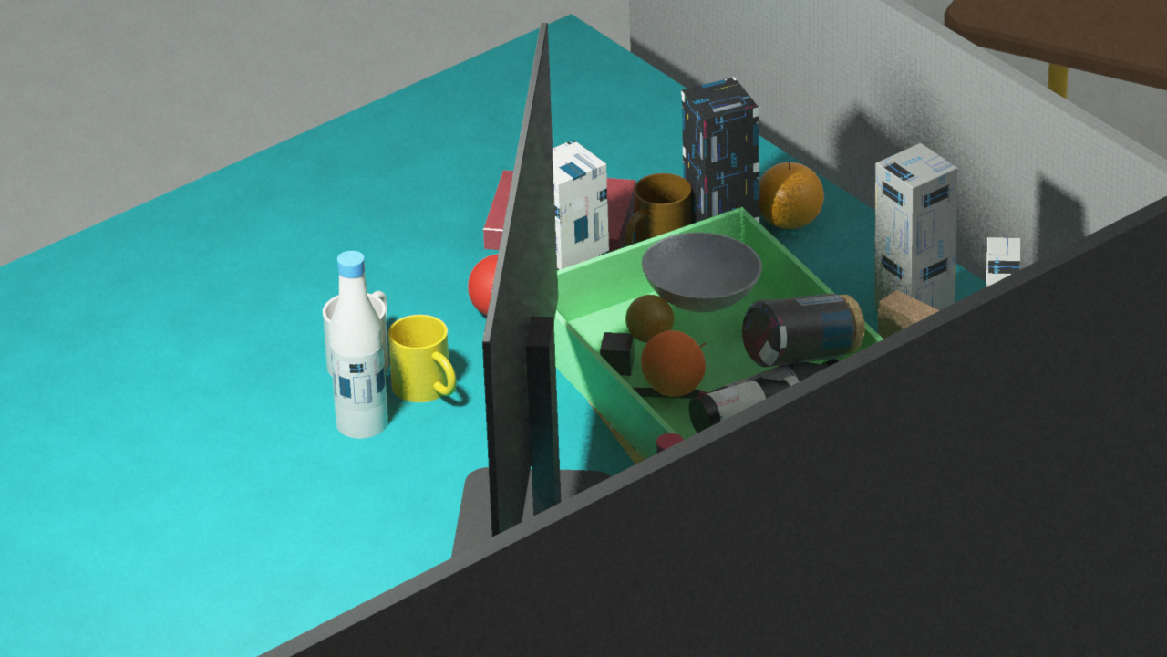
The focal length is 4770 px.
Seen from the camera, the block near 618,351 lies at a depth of five hundred fifty-four centimetres.
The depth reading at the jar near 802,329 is five hundred forty-two centimetres.
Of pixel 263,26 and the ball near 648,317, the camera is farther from pixel 263,26.
